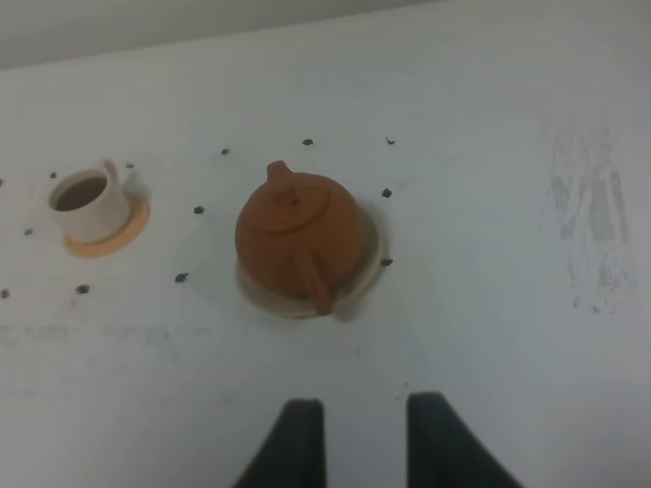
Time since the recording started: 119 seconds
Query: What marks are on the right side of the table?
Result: There are grey, scuffed patches where the white surface looks worn.
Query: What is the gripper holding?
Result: The gripper isn't holding anything.
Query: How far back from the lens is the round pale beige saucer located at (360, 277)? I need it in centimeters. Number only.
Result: 47.5
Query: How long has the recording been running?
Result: It has been running for 119 seconds.
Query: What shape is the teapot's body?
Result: The teapot's body is round.
